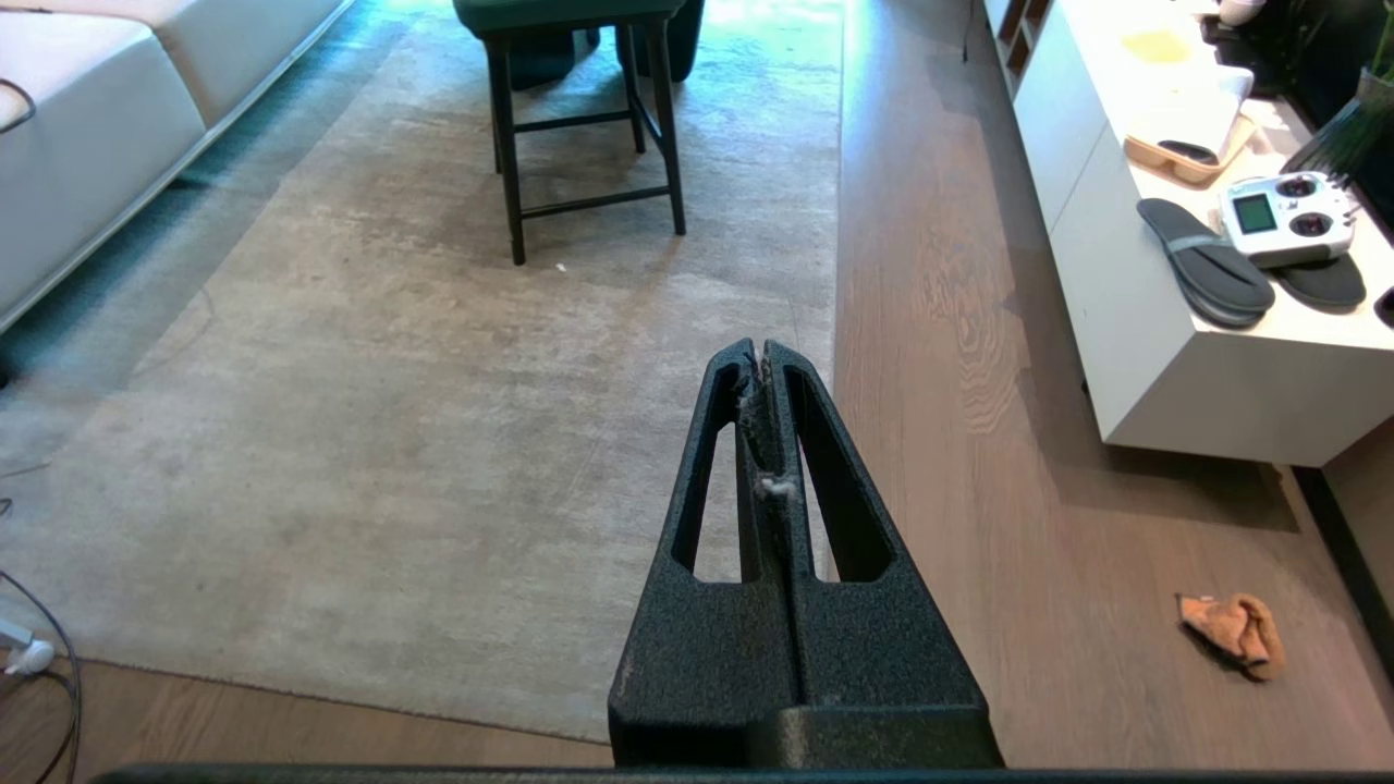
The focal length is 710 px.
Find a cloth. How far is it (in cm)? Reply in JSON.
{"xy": [1235, 633], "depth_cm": 109.9}
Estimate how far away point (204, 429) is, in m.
1.363
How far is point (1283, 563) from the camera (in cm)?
123.6
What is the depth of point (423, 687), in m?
1.088
